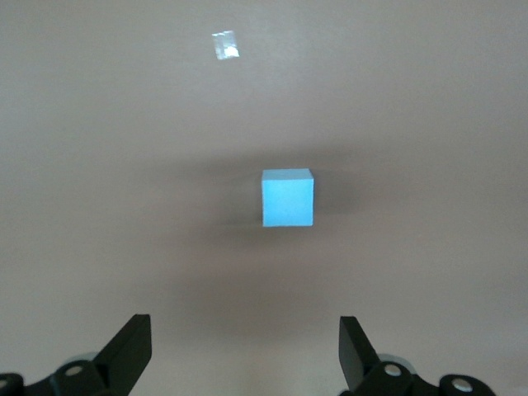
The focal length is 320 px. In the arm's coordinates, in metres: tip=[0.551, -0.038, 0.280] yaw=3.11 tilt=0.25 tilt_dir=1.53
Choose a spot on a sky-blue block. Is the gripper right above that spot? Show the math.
Sky-blue block: at (286, 187)
Where the gripper would land: (259, 176)
Gap right in the image ≈ 0.035 m
Gap up in the image ≈ -0.001 m
Image right, in the arm's axes = (cos(yaw), sin(yaw)) = (cos(3.11), sin(3.11)) = (-1.000, 0.032)
Image up, in the arm's axes = (-sin(yaw), cos(yaw)) = (-0.032, -1.000)
Move = gap right · image right + gap up · image up = 0.035 · (-1.000, 0.032) + (-0.001) · (-0.032, -1.000) = (-0.035, 0.002) m
Target = tip + move = (0.551, -0.038) + (-0.035, 0.002) = (0.516, -0.036) m
Length of the move = √((-0.035)² + 0.002²) = 0.035 m
Lined up (within 0.02 m)? 0.035 ≥ 0.02, so no
